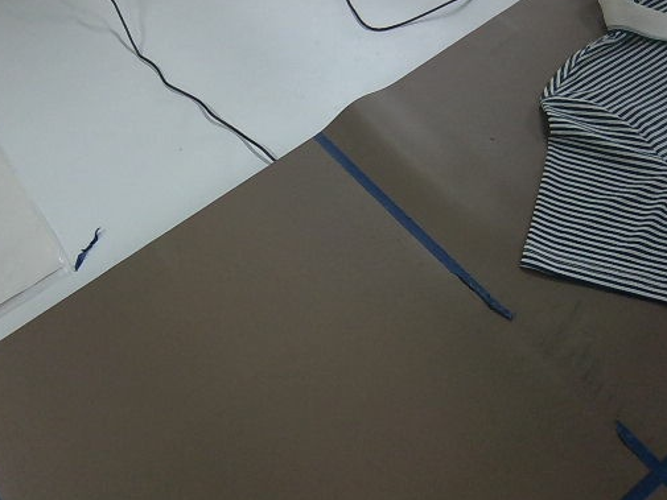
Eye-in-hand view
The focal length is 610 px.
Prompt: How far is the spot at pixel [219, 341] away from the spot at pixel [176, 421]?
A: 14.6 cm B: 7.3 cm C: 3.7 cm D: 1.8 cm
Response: B: 7.3 cm

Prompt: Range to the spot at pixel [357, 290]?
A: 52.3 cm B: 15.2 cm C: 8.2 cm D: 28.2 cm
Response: A: 52.3 cm

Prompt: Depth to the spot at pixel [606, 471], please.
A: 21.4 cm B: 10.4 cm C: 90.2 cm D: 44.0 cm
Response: D: 44.0 cm

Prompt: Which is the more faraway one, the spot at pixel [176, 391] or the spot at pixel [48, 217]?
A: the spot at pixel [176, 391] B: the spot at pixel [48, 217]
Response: B: the spot at pixel [48, 217]

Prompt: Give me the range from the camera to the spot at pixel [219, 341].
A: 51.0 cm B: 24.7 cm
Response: A: 51.0 cm

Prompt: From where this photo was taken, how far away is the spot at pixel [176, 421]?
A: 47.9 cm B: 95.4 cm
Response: A: 47.9 cm

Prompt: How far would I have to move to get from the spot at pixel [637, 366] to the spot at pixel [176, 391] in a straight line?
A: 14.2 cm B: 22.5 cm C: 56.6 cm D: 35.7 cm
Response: D: 35.7 cm

